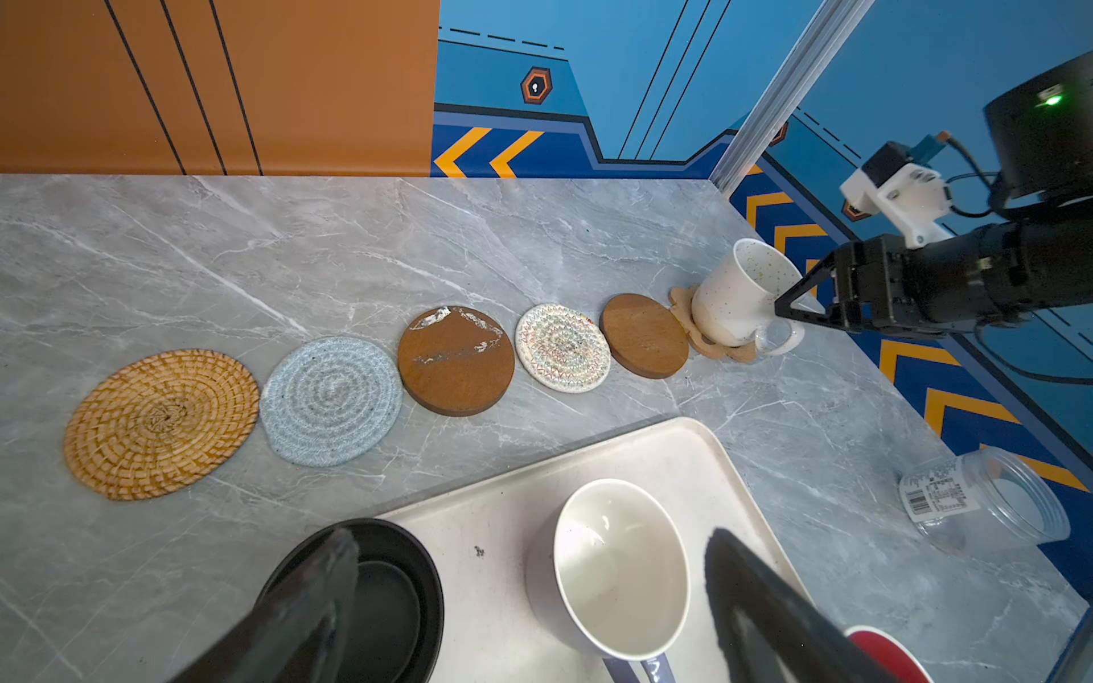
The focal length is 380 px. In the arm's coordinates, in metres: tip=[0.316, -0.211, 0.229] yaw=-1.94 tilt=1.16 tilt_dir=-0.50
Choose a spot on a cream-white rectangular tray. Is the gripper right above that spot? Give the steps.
Cream-white rectangular tray: pixel (476, 525)
Where the gripper would land: (438, 626)
Error right in the picture: about 0.019 m
Error up in the picture: about 0.059 m
Picture right, in the arm's axes = (cos(yaw), sin(yaw)) = (cos(-1.94), sin(-1.94)) = (-0.361, -0.933)
Picture up, in the arm's axes = (-sin(yaw), cos(yaw)) = (0.933, -0.361)
Move = error right * picture right + error up * picture up = 0.019 * (-0.361, -0.933) + 0.059 * (0.933, -0.361) = (0.048, -0.039) m
New position = tip + move = (0.316, -0.211) + (0.048, -0.039) = (0.364, -0.250) m
Distance to move = sqrt(0.048^2 + (-0.039)^2) = 0.062 m
Lined up (within 0.02 m)? 0.062 >= 0.02, so no
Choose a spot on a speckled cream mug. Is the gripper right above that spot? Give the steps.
Speckled cream mug: pixel (738, 292)
Where the gripper would land: (438, 626)
Error right in the picture: about 0.274 m
Error up in the picture: about 0.273 m
Picture right, in the arm's axes = (cos(yaw), sin(yaw)) = (cos(-1.94), sin(-1.94)) = (-0.361, -0.933)
Picture up, in the arm's axes = (-sin(yaw), cos(yaw)) = (0.933, -0.361)
Move = error right * picture right + error up * picture up = 0.274 * (-0.361, -0.933) + 0.273 * (0.933, -0.361) = (0.156, -0.354) m
New position = tip + move = (0.316, -0.211) + (0.156, -0.354) = (0.472, -0.565) m
Distance to move = sqrt(0.156^2 + (-0.354)^2) = 0.387 m
Lined up (within 0.02 m)? 0.387 >= 0.02, so no
